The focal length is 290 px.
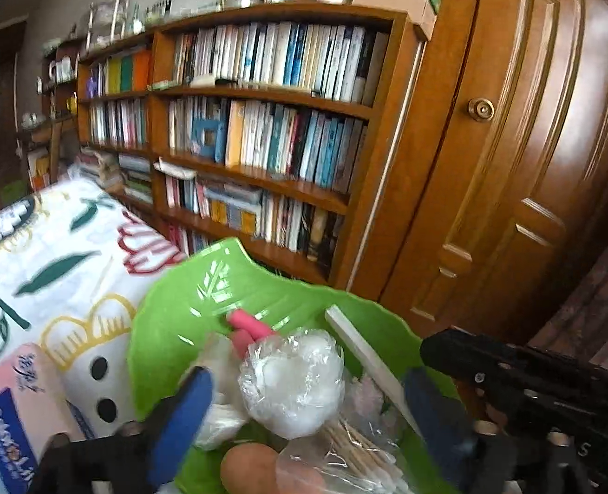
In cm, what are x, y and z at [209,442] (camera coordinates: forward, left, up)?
(11.1, 4.8, -9.3)

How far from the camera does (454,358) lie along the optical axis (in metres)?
0.12

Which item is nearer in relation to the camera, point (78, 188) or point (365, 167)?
point (78, 188)

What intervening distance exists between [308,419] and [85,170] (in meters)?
1.74

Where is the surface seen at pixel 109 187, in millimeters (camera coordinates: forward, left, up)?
(1197, 981, 341)

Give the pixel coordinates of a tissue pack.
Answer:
(7, 434)

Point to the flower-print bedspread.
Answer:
[53,262]

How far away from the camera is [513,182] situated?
2.147 ft

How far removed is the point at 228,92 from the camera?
28.57 inches

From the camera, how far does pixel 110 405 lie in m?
0.14

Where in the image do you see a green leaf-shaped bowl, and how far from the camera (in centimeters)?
(169, 327), 16.9 centimeters

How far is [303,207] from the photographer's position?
87.4 cm

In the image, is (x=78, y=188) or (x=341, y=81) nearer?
(x=78, y=188)

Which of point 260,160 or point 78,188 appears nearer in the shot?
point 78,188

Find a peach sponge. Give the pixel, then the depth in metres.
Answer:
(271,485), 0.086 metres

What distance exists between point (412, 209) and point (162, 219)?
101.6 cm

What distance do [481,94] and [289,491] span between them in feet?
2.88

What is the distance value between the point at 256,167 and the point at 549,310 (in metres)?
1.11

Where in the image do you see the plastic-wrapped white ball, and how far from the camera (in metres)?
(292,392), 0.110 metres

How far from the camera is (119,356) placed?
0.17m

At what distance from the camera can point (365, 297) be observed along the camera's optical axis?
109.8 centimetres

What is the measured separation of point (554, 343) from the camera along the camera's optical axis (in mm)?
633
